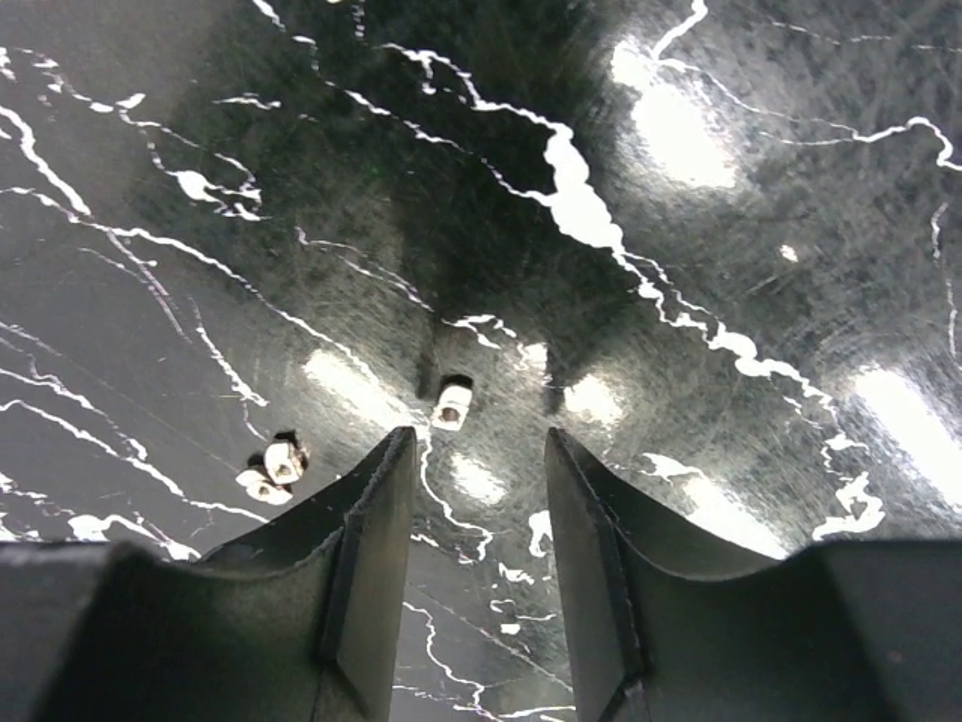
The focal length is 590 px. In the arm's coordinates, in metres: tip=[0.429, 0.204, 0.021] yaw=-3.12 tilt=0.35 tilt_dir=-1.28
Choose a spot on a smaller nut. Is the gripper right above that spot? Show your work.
Smaller nut: at (281, 458)
Where the gripper would land: (484, 416)
Error right in the picture ≈ -0.056 m
Error up in the picture ≈ -0.013 m
Picture right, in the arm's axes = (cos(yaw), sin(yaw)) = (cos(-3.12), sin(-3.12)) = (-1.000, -0.022)
Picture up, in the arm's axes = (-sin(yaw), cos(yaw)) = (0.022, -1.000)
Move = error right × picture right + error up × picture up = -0.056 × (-1.000, -0.022) + (-0.013) × (0.022, -1.000) = (0.056, 0.014) m
Goal = tip + move = (0.429, 0.204) + (0.056, 0.014) = (0.485, 0.218) m
Distance to move = √(0.056² + 0.014²) = 0.058 m
Lined up (within 0.02 m)? 0.058 ≥ 0.02, so no
